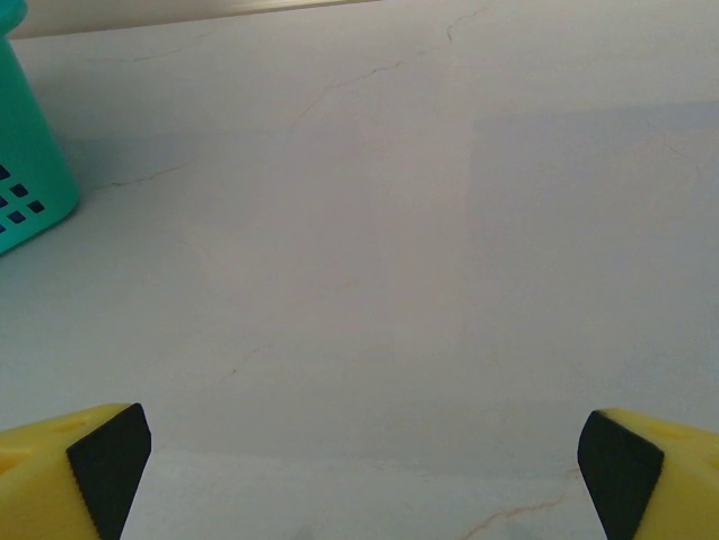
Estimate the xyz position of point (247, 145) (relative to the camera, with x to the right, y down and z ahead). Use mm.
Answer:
(-70, -78, 277)

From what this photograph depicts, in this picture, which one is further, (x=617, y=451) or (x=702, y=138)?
(x=702, y=138)

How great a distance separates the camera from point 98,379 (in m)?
0.187

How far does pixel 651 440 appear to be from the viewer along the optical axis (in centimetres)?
7.5

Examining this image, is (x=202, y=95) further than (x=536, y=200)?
Yes

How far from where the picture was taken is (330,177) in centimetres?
24.7

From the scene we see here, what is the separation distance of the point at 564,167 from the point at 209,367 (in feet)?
0.646

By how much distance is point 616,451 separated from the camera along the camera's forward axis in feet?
0.270

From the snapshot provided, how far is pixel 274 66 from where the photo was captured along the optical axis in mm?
335

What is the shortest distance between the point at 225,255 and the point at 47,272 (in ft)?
0.322

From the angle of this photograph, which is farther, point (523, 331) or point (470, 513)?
point (523, 331)

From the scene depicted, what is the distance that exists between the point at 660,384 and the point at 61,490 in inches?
6.91

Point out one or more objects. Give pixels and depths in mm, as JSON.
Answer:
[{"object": "tabletop", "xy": [359, 226], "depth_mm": 221}]

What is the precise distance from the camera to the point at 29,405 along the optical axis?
183 mm

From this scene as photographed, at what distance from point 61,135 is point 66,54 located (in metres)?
0.144

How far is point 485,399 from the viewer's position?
0.525 ft

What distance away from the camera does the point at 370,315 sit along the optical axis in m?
0.188

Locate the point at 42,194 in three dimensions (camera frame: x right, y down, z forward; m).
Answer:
(-0.169, -0.040, 0.232)
